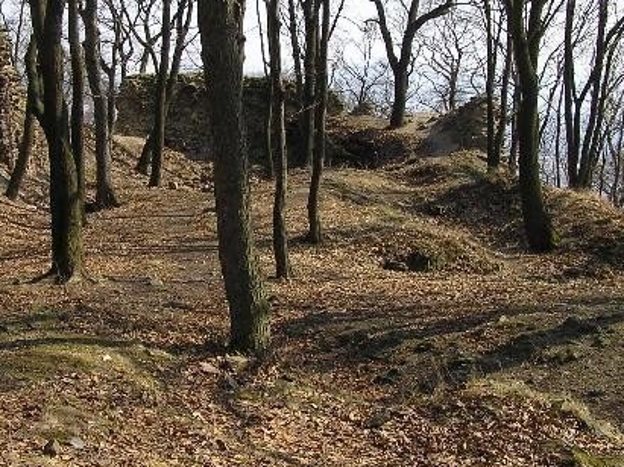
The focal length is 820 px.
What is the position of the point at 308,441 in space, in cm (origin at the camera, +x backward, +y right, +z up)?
(-655, -3, -167)

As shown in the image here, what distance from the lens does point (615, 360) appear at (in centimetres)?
762

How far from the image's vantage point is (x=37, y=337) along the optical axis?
807 cm

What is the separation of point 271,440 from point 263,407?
2.09 ft

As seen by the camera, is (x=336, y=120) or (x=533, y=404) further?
(x=336, y=120)

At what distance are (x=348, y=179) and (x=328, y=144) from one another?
8.24 m

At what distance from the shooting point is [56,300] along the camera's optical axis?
9.82 m

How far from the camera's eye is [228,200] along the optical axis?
7951 millimetres

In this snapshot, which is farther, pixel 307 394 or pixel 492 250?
pixel 492 250

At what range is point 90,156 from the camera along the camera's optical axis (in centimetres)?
2421

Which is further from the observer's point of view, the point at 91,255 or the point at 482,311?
the point at 91,255

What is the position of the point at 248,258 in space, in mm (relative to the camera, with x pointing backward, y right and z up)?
(-8089, -636, -248)

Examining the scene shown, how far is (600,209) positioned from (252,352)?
1116 cm

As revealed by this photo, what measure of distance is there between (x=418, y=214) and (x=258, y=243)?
533 cm

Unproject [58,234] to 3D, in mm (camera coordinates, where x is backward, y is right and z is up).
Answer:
(-10732, -3391, -9)

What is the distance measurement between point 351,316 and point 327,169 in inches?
592

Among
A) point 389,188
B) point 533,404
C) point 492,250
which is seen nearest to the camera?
point 533,404

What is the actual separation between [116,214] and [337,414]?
11468 millimetres

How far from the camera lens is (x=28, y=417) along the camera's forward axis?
6033 mm

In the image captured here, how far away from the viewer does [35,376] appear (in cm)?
692

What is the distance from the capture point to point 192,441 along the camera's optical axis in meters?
6.26

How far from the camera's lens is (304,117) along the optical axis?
26.2 m

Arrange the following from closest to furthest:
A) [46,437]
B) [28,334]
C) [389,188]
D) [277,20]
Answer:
[46,437]
[28,334]
[277,20]
[389,188]
